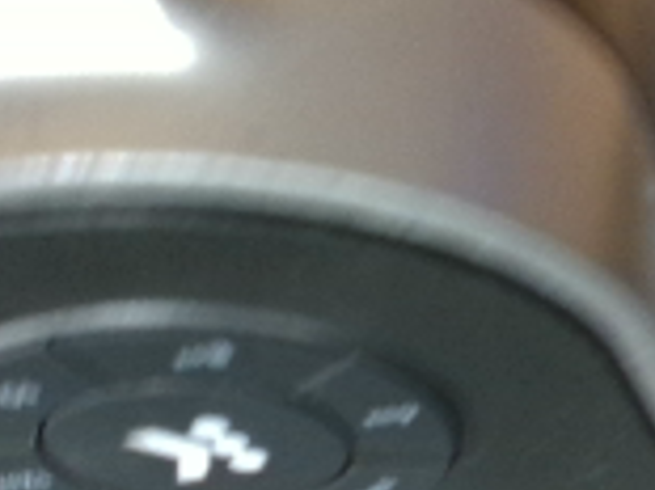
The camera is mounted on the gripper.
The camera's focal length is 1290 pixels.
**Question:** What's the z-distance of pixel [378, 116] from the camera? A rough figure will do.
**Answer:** 12 cm

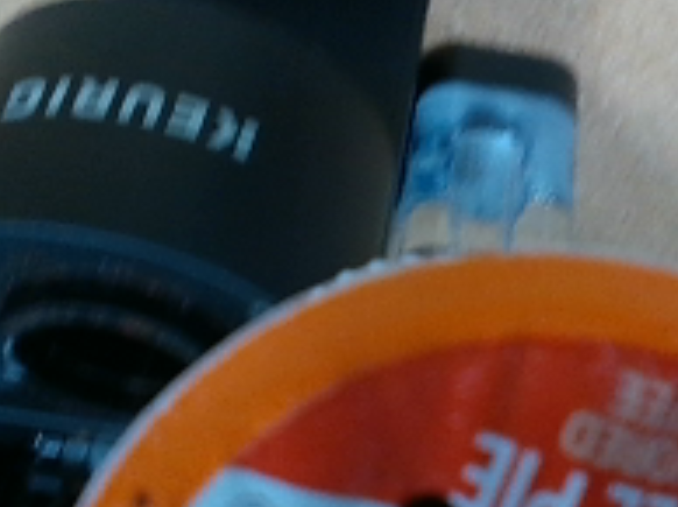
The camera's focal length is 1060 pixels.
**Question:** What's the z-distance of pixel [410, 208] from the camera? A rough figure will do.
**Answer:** 48 cm

